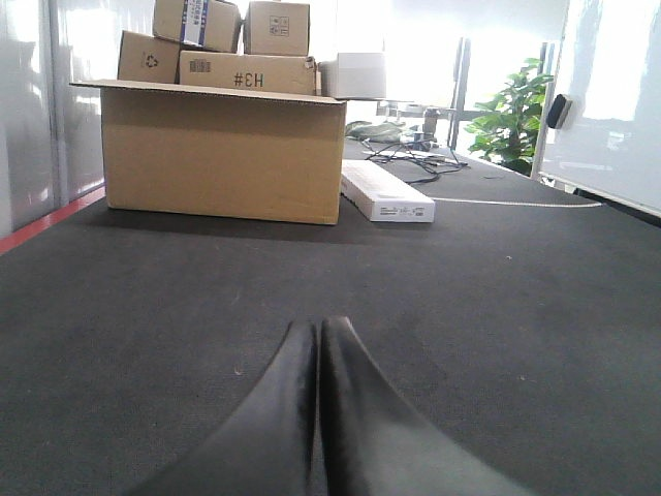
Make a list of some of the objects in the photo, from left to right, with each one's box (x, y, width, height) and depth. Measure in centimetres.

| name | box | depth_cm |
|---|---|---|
| large brown cardboard box | [76, 80, 270, 144] | 94.5 |
| small cardboard box | [118, 31, 62, 53] | 96.0 |
| small cardboard box | [153, 0, 88, 53] | 94.2 |
| small cardboard box | [181, 51, 135, 44] | 94.7 |
| small cardboard box | [244, 1, 66, 55] | 95.1 |
| small cardboard box | [319, 53, 67, 46] | 86.1 |
| white box | [341, 159, 95, 63] | 111.3 |
| black cable | [360, 138, 108, 46] | 176.5 |
| whiteboard | [540, 0, 121, 216] | 144.4 |
| black whiteboard eraser | [546, 94, 26, 35] | 167.5 |

